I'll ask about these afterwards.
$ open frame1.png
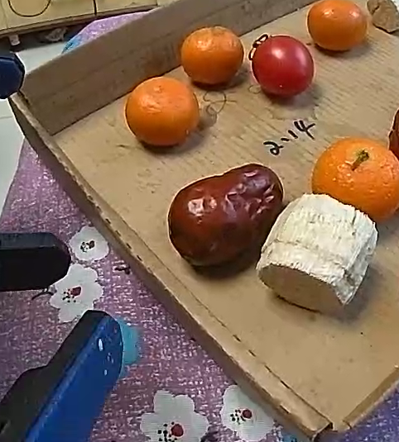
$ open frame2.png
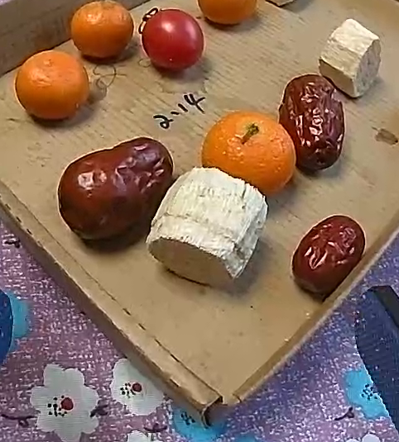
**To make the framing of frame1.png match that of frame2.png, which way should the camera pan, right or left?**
Right.

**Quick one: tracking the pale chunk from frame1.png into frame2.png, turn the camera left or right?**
Left.

